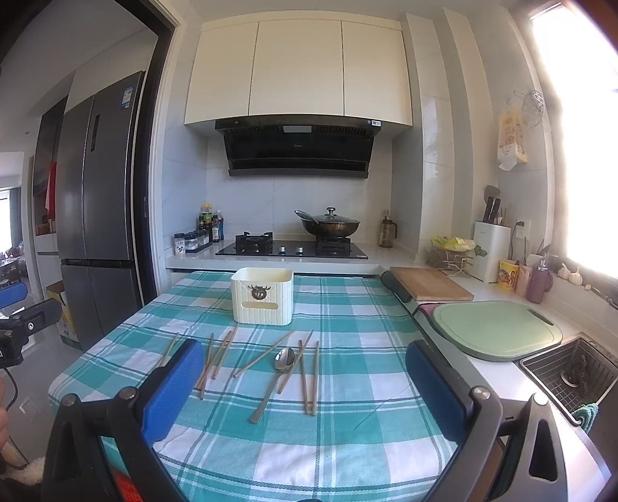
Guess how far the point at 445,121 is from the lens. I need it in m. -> 1.008 metres.
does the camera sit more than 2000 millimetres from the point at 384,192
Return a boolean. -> False
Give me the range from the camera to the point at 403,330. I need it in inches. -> 23.9 inches.
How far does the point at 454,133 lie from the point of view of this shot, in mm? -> 1002 millimetres.
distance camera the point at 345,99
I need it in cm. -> 111.1 centimetres.
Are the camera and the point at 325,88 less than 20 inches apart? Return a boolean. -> False
